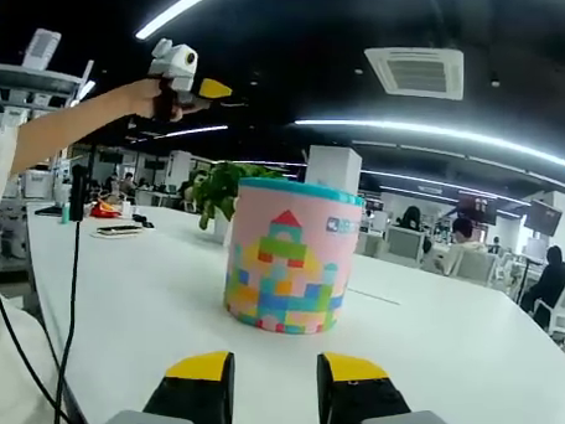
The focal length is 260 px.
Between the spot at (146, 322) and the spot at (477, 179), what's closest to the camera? The spot at (146, 322).
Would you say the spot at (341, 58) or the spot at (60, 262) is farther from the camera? The spot at (341, 58).
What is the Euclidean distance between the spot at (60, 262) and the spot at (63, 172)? 1.94 m.
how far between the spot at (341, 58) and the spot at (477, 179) 4.63 m.
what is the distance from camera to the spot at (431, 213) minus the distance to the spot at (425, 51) 3.47 m.
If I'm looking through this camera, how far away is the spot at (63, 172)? 1.62 m.
